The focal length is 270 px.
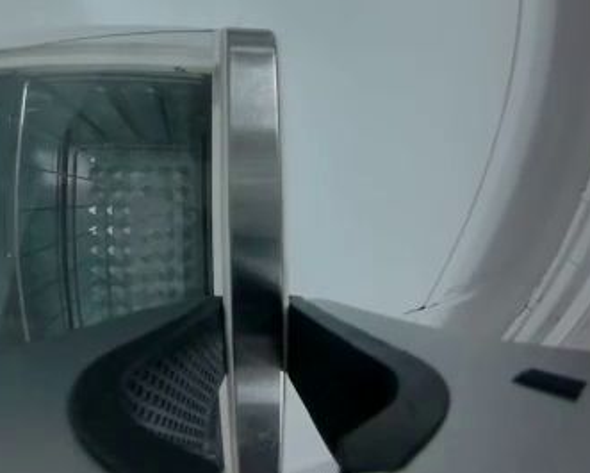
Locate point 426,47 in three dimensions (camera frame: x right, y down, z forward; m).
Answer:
(0.409, -0.520, 0.635)

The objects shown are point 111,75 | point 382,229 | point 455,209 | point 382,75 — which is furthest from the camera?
point 455,209

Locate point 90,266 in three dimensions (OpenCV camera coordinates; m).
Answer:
(-0.291, 0.059, 0.330)

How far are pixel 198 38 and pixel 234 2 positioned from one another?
0.457m

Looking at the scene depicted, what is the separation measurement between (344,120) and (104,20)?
627 mm

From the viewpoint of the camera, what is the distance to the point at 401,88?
68.1 cm

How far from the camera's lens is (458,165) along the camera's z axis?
3.130 ft

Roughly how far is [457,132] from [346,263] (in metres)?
0.609

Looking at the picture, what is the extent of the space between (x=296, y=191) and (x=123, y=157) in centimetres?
51.1

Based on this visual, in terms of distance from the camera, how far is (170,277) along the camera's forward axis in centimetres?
38.4

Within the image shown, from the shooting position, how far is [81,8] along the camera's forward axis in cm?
28.6

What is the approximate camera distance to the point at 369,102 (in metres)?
0.671

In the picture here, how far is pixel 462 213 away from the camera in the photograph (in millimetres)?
1133

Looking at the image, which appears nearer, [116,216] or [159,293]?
[116,216]

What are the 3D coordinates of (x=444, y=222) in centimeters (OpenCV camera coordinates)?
(63.4, -3.9, 110.8)

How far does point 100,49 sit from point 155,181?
0.242m

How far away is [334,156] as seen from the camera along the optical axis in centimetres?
72.6

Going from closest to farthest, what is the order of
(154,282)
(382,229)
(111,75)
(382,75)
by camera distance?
(111,75) → (154,282) → (382,75) → (382,229)

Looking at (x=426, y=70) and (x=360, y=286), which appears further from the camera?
(x=360, y=286)

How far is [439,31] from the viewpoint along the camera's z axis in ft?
2.030

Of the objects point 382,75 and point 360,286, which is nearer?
point 382,75

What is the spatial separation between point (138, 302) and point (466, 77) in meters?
1.094

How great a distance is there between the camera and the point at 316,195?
0.778 m
